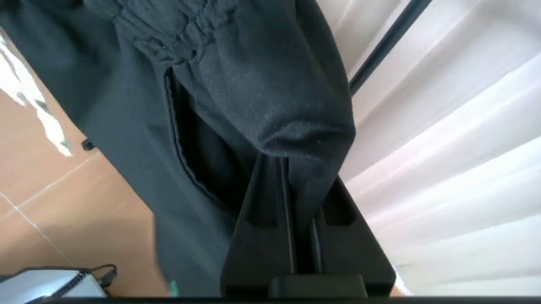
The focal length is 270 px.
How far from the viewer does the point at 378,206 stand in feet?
3.394

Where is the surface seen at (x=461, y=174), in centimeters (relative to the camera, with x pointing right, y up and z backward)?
(51.4, -5.7, -72.2)

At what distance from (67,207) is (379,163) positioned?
114.3 cm

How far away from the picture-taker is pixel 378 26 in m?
0.644

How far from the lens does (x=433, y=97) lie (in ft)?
2.121

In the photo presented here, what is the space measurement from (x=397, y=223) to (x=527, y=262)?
14.30 inches

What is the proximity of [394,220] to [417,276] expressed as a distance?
32.3 cm

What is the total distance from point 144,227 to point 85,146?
41.9 centimetres

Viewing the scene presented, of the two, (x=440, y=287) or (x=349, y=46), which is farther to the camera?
(x=440, y=287)

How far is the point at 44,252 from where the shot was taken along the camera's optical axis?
921 millimetres

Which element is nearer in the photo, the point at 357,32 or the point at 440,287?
the point at 357,32

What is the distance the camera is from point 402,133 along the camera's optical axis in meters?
0.771

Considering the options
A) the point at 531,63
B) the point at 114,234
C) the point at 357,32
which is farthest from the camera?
the point at 114,234

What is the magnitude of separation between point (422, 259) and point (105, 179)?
4.277 feet

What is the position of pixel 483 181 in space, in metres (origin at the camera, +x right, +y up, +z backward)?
(0.549, -0.074, -0.690)

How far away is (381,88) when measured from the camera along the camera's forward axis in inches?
28.84

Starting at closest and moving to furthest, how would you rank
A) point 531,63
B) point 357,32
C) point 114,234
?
point 531,63
point 357,32
point 114,234

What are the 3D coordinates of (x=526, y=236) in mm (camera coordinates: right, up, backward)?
(672, -220, -703)

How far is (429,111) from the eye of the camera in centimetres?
67.4

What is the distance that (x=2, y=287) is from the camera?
27.27 inches

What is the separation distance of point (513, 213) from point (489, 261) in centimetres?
24.3

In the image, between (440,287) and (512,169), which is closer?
(512,169)

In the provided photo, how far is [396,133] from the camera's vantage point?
0.784 meters
